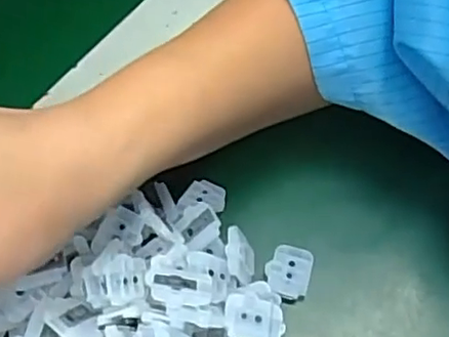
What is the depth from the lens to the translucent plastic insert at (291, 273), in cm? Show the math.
Edge pixels: (288, 245), (288, 301)
Actual span across the view ≈ 2.3 cm
Span in pixels = 301 − 245 = 56 px
Focal length ≈ 620 px
Depth = focal length × actual span ÷ span in pixels = 620 × 2.3 ÷ 56 = 25.5 cm
